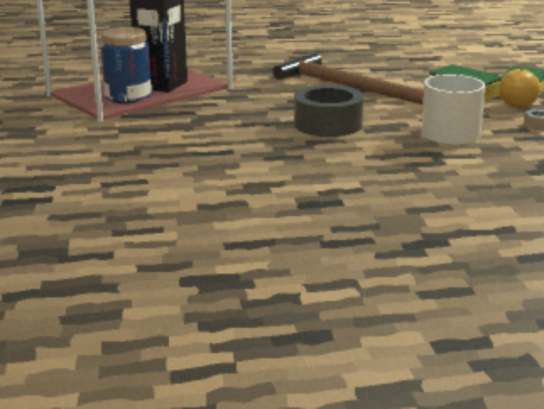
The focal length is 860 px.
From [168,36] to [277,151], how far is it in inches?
12.94

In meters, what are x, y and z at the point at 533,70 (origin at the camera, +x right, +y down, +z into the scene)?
(0.470, -0.241, 1.506)

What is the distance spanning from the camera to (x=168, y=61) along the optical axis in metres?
1.43

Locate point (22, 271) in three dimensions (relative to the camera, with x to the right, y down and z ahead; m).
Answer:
(-0.261, 0.069, 0.932)

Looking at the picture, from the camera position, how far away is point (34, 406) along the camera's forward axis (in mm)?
732

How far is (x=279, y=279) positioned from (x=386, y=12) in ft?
4.19

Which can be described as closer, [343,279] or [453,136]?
[343,279]

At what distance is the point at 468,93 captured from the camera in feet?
3.99

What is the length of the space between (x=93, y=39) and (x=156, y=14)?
0.482 ft

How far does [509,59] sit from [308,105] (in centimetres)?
58.4

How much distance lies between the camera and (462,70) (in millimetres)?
1471

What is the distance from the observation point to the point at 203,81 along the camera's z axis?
1.51 meters

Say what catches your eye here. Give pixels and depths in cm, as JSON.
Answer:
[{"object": "box", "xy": [161, 21], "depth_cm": 140.2}, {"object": "mug", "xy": [453, 109], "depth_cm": 122.6}]

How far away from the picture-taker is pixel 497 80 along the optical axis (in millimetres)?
1426

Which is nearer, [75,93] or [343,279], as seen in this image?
[343,279]

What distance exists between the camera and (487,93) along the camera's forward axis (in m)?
1.42

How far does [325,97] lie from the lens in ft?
4.42

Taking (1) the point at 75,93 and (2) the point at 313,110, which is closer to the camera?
(2) the point at 313,110
